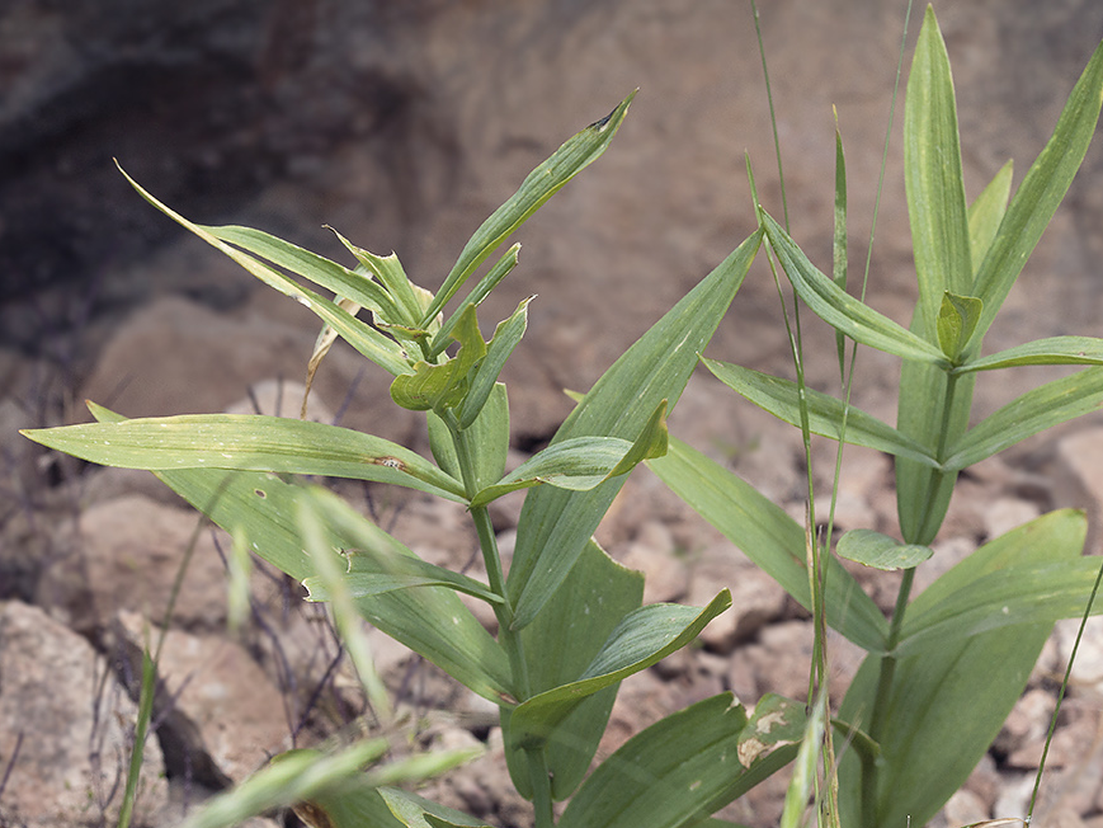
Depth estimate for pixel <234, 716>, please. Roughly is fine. 60 centimeters
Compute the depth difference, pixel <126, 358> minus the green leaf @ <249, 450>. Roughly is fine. 36 centimeters
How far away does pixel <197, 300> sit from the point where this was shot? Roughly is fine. 83 centimeters
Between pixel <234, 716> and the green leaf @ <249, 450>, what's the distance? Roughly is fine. 21 centimeters
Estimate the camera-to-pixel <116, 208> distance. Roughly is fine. 81 centimeters
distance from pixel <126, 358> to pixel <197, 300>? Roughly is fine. 7 centimeters
